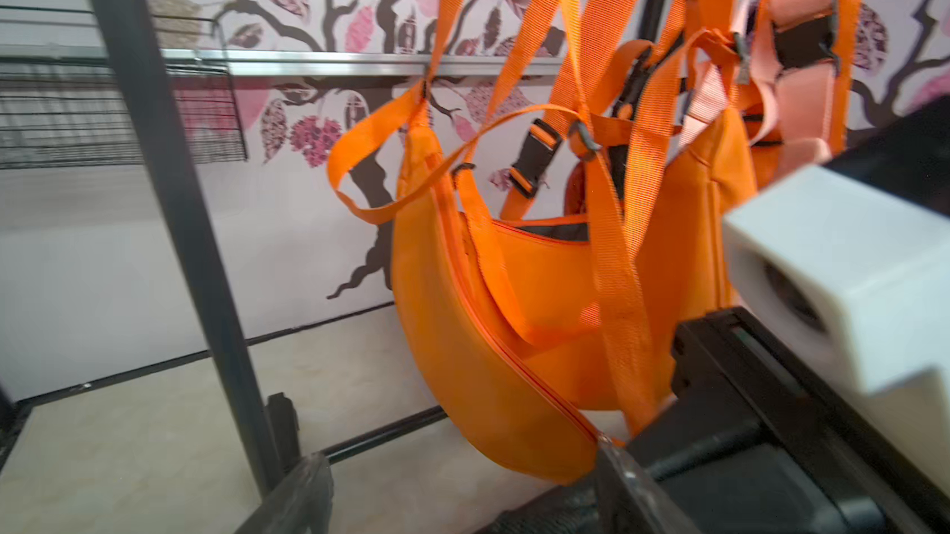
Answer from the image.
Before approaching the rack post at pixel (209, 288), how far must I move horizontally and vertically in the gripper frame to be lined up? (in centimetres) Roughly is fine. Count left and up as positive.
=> [15, -3]
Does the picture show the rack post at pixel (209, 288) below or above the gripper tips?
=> above
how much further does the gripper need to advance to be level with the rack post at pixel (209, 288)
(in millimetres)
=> 134
